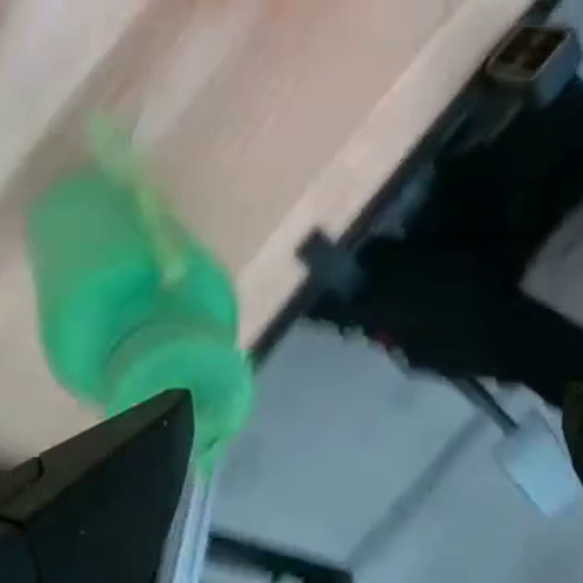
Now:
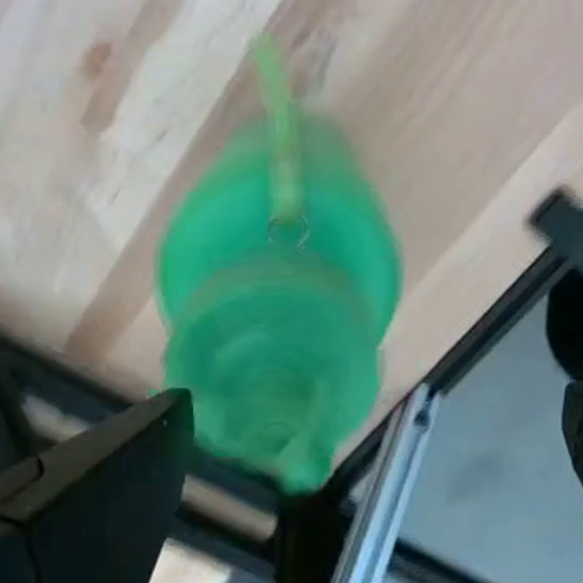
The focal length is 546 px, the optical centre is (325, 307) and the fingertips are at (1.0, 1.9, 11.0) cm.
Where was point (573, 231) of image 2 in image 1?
[328, 260]
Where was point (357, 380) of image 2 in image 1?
[240, 393]
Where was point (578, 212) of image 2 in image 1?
[332, 247]
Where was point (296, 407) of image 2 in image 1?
[212, 414]
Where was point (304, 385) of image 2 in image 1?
[214, 399]
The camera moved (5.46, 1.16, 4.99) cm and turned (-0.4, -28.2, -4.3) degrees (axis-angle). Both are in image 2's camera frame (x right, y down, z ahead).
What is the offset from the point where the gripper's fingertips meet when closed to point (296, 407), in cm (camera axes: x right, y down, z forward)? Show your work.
Match in image 1: (212, 414)
Lens distortion: small
With the camera's turn undone = (212, 414) rotated by (0.4, 28.2, 4.3) degrees = (479, 413)
Disparity in x = 479 - 296 = 183 px
Pixels from centre = 479 - 325 = 154 px
Depth = (focal length * move right - pixels from centre * move ahead) / disparity = (546 * 5.46 - 154 * 4.99) / 183 = (2981.16 - 768.46) / 183 = 2212.7 / 183 = 12.1 cm
Right of the camera = (x - centre x) * depth / focal length = (296 - 325) * 12.1 / 546 = -0.6 cm
Down from the camera = (y - centre y) * depth / focal length = (407 - 307) * 12.1 / 546 = 2.2 cm
Offset = (right, down, depth) - fingertips = (-0.6, 2.2, 12.1) - (1.0, 1.9, 11.0) = (-1.6, 0.3, 1.1) cm
Between the fingers? maybe
